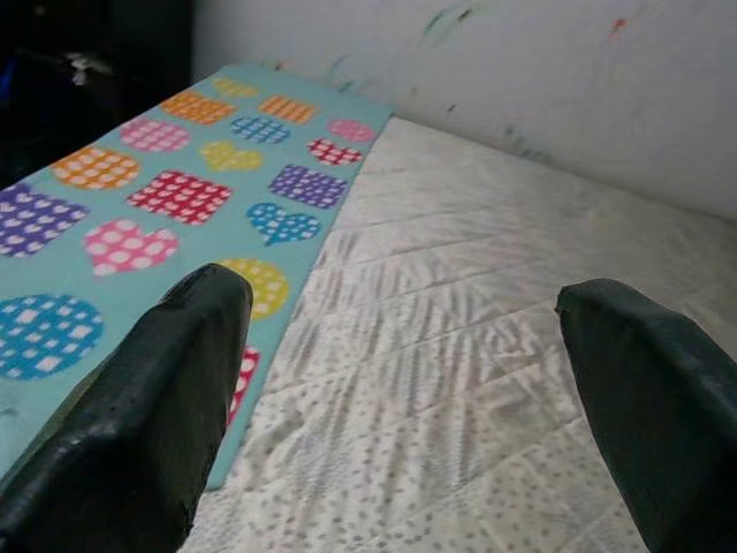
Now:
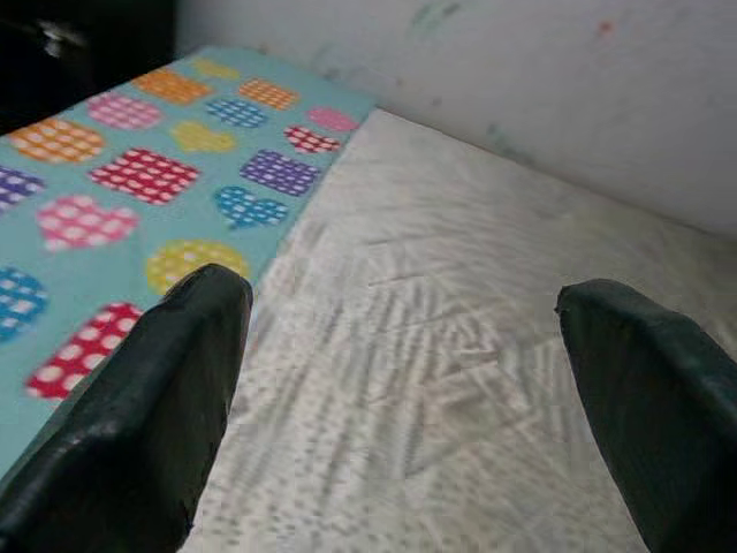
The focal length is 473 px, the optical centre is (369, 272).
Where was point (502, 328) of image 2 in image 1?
[540, 330]
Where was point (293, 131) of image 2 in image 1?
[315, 145]
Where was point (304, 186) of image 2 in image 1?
[332, 198]
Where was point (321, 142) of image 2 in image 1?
[344, 153]
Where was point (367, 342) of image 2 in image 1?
[411, 351]
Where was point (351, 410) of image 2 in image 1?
[403, 419]
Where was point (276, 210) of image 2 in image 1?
[309, 223]
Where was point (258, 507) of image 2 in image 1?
[324, 519]
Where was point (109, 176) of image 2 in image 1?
[147, 200]
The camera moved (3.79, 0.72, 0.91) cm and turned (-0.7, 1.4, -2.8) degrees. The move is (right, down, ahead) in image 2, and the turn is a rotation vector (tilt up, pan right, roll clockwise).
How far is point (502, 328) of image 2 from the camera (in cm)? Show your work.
In image 1: (540, 330)
Lens distortion: small
Without the rotation = (540, 330) rotated by (0.7, -1.4, 2.8) degrees = (524, 332)
Shift in x = 524 - 502 = 22 px
Pixels from centre = 524 - 369 = 155 px
Depth = (focal length * move right - pixels from centre * move ahead) / shift = (473 * 3.79 - 155 * 0.91) / 22 = (1792.67 - 141.05) / 22 = 1651.62 / 22 = 75.1 cm
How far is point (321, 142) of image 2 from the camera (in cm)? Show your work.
In image 1: (344, 153)
Lens distortion: small
Without the rotation = (344, 153) rotated by (0.7, -1.4, 2.8) degrees = (338, 145)
Shift in x = 338 - 321 = 17 px
Pixels from centre = 338 - 369 = -31 px
Depth = (focal length * move right - pixels from centre * move ahead) / shift = (473 * 3.79 - (-31) * 0.91) / 17 = (1792.67 - (-28.21)) / 17 = 1820.88 / 17 = 107.1 cm
